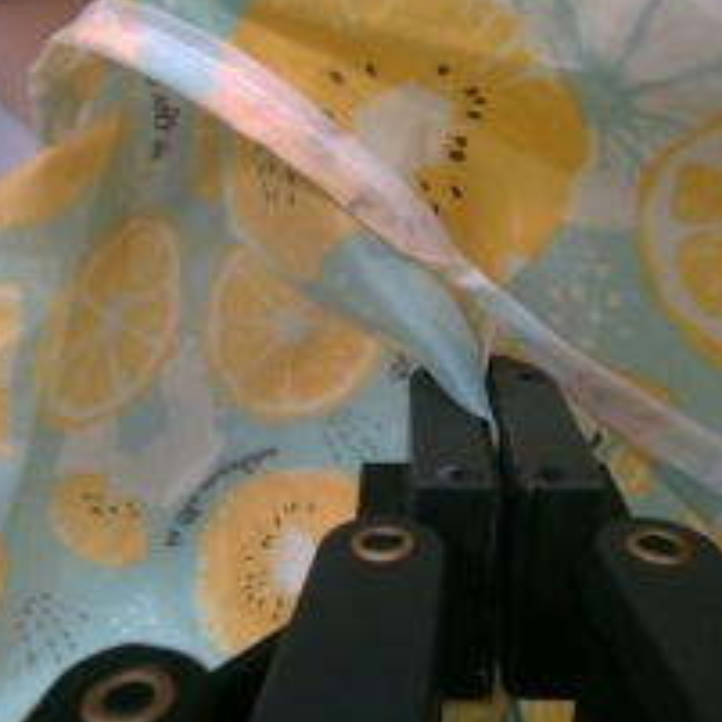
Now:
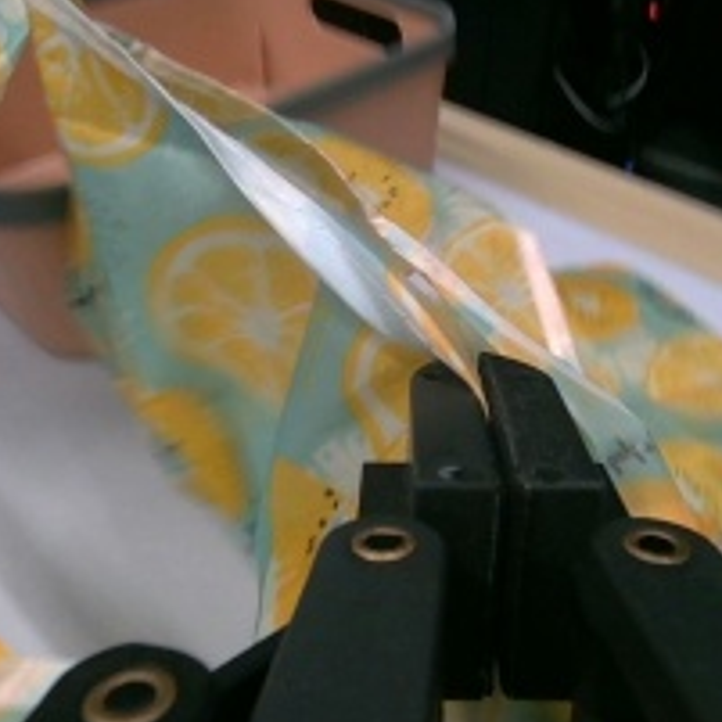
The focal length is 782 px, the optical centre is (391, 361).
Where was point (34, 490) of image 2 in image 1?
hidden
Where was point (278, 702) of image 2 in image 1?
on the gripper
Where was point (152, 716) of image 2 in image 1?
on the gripper
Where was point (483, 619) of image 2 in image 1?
on the gripper
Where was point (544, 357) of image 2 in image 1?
moved
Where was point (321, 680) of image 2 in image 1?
on the gripper
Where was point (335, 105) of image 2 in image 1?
out of view
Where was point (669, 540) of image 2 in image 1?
on the gripper
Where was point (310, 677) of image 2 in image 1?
on the gripper
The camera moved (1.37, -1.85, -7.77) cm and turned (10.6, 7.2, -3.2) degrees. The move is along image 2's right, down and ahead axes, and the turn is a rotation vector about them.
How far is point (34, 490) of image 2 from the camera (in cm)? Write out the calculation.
Same point in image 1: hidden, so can't triangulate
Depth by eye ≈ 29.1 cm
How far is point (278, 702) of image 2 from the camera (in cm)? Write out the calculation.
Same point in image 1: it moves with the camera, so can't triangulate
Depth by eye ≈ 5.3 cm
